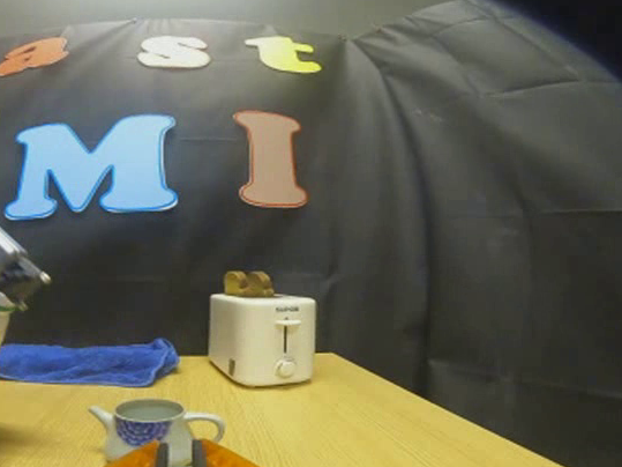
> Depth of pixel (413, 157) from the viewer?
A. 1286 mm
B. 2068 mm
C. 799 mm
C.
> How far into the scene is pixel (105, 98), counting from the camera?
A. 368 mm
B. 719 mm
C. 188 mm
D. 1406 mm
B.
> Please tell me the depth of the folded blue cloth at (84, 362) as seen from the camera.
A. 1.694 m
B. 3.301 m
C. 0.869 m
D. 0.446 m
D.
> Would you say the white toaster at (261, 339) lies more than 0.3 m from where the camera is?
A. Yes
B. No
A.
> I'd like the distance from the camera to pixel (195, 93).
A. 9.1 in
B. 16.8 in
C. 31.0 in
C.
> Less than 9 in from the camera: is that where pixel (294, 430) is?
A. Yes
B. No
B.
